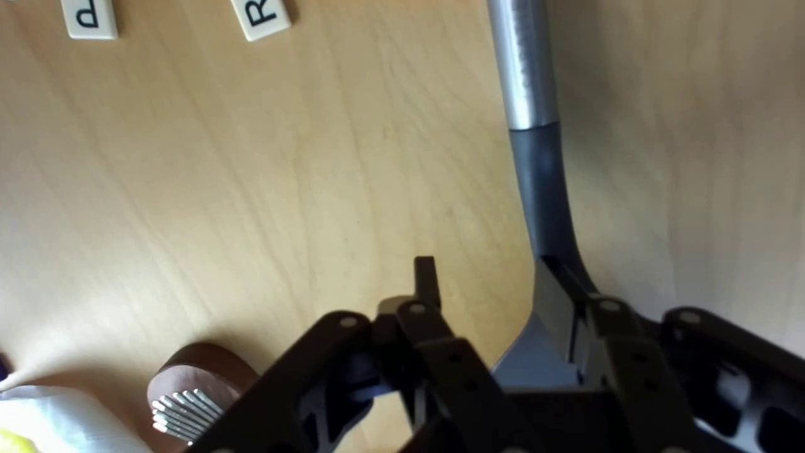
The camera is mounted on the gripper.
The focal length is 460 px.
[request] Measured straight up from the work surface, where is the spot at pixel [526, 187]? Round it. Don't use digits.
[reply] Three centimetres.
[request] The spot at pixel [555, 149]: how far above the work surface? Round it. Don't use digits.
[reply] Three centimetres.
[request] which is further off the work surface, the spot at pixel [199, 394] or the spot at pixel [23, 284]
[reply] The spot at pixel [199, 394].
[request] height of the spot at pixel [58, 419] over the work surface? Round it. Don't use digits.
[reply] Two centimetres.
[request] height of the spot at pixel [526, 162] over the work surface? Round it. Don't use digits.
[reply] Three centimetres.
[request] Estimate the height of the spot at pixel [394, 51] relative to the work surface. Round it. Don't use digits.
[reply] Zero centimetres.
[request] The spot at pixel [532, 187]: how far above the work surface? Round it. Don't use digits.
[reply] Three centimetres.
